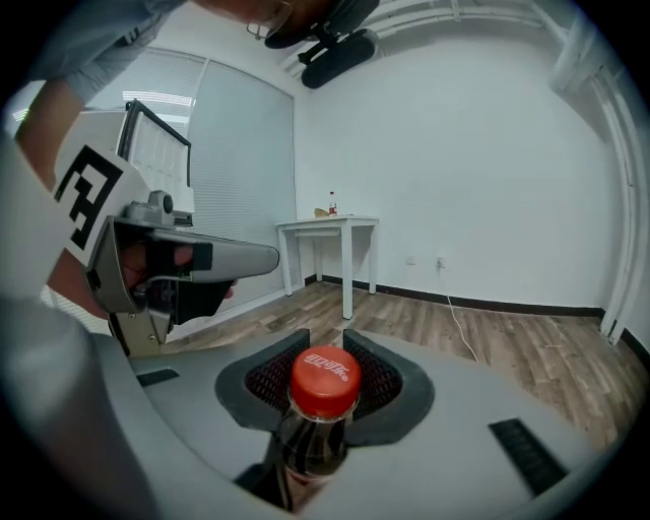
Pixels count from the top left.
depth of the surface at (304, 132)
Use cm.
about 155.8 cm

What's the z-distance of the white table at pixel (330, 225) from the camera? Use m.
about 1.034 m

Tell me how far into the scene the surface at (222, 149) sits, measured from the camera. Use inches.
about 38.0 in

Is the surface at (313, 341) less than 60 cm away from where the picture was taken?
no

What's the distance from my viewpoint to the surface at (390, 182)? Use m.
about 1.230 m

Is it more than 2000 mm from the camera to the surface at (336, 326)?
no

